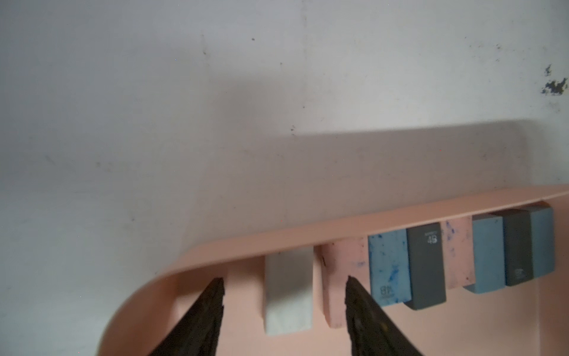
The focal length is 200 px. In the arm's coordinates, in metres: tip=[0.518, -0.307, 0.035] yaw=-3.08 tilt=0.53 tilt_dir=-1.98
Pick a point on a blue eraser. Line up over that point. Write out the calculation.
Blue eraser: pixel (390, 279)
Spot straight below the gripper: (280, 281)
Gap right in the image ≈ 0.063 m
Gap up in the image ≈ -0.006 m
Image right, in the arm's axes = (cos(yaw), sin(yaw)) = (cos(-3.08), sin(-3.08)) = (-0.998, -0.062)
Image up, in the arm's axes = (-sin(yaw), cos(yaw)) = (0.062, -0.998)
Move = gap right × image right + gap up × image up = 0.063 × (-0.998, -0.062) + (-0.006) × (0.062, -0.998) = (-0.063, 0.002) m
Goal = tip + move = (0.518, -0.307) + (-0.063, 0.002) = (0.455, -0.305) m
Distance to move = √((-0.063)² + 0.002²) = 0.063 m
Lined up before the move (within 0.02 m)? 0.063 ≥ 0.02, so no
